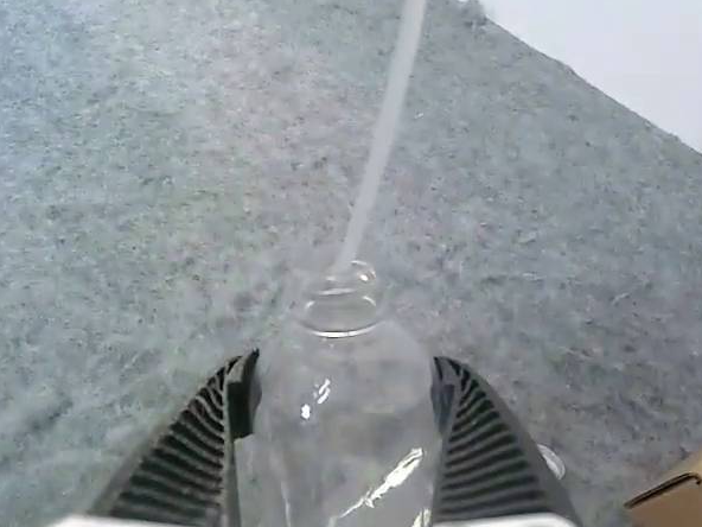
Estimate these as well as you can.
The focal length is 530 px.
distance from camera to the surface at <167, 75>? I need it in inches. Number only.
14.3
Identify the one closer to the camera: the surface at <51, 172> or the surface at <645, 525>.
surface at <645, 525>
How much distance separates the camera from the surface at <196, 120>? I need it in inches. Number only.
13.4
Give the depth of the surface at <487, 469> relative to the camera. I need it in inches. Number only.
3.5
